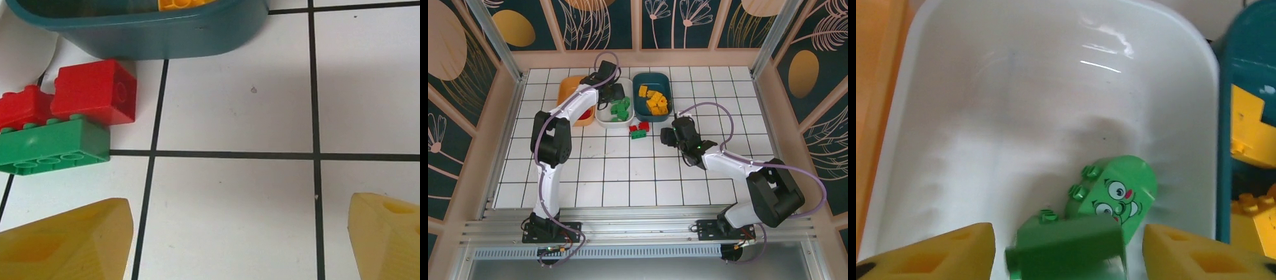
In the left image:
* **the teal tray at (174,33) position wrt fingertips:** left 1.3 inches / up 0.9 inches / forward 4.1 inches
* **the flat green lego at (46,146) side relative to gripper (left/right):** left
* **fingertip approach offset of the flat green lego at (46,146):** 3.3 inches
